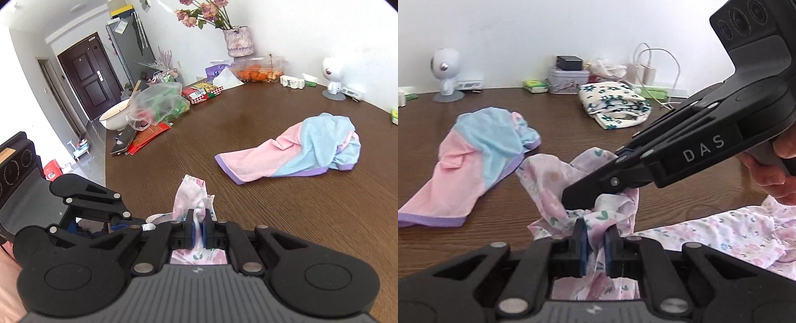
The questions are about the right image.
how far is it the folded floral cloth near (614, 104) to the pink floral garment near (757, 241)
[inches]
=> 16.2 inches
how far is it pixel (528, 290) to pixel (593, 190)
[inches]
=> 3.4 inches
how far is it pixel (781, 219) to pixel (571, 269)
[inches]
=> 14.2 inches
how far is it pixel (795, 241) to pixel (403, 76)
[inches]
=> 37.6 inches
The folded floral cloth near (614, 104) is how far from the camera, in inches?
=> 23.6 inches
